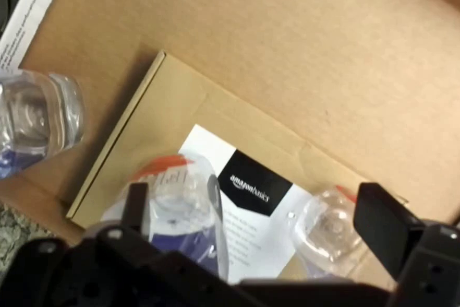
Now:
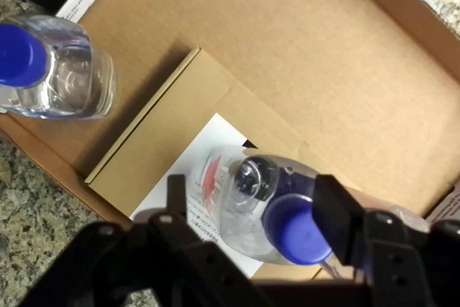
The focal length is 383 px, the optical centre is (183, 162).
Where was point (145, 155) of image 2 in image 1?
[124, 181]
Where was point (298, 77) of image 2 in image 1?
[291, 64]
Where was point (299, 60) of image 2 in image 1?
[290, 44]
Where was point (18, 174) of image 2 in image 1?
[5, 211]
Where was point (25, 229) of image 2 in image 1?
hidden
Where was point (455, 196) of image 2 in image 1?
out of view
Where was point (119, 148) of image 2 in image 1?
[96, 177]
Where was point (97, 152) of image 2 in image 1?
[79, 180]
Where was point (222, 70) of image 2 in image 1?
[195, 74]
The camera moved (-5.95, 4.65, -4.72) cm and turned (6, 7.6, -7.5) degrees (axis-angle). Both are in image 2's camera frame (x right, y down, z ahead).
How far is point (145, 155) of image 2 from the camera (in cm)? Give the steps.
In image 1: (124, 181)
Lens distortion: small
Corrected for the turn = (124, 181) rotated by (-6, -7.6, 7.5) degrees = (65, 211)
Disparity in x = 65 - 145 = -80 px
Pixels from centre = 65 - 183 = -118 px
Depth = (focal length * move right - pixels from centre * move ahead) / disparity = (383 * (-5.95) - (-118) * (-4.72)) / (-80) = (-2278.85 - 556.96) / (-80) = -2835.81 / (-80) = 35.4 cm
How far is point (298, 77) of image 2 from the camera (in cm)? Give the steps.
In image 1: (291, 64)
Lens distortion: small
Corrected for the turn = (291, 64) rotated by (-6, -7.6, 7.5) degrees = (245, 119)
Disparity in x = 245 - 298 = -53 px
Pixels from centre = 245 - 183 = 62 px
Depth = (focal length * move right - pixels from centre * move ahead) / disparity = (383 * (-5.95) - 62 * (-4.72)) / (-53) = (-2278.85 - (-292.64)) / (-53) = -1986.21 / (-53) = 37.5 cm
